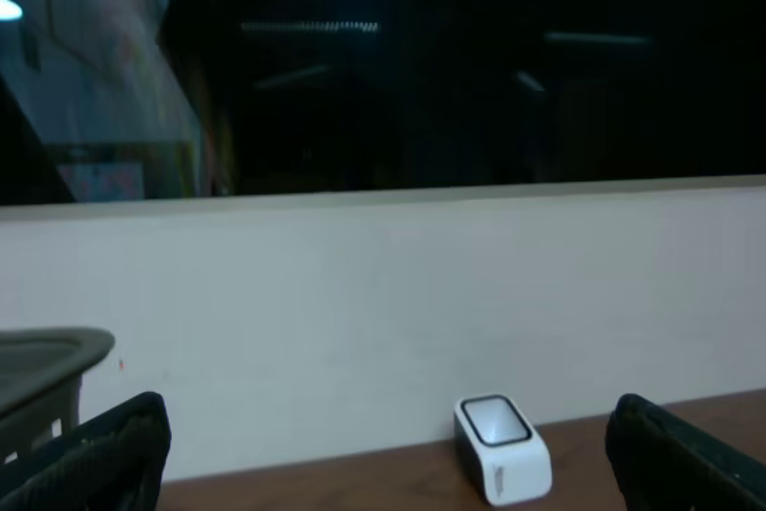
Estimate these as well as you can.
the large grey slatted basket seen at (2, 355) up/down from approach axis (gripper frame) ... down 5.2 inches
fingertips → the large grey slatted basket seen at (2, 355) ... 14.0 inches
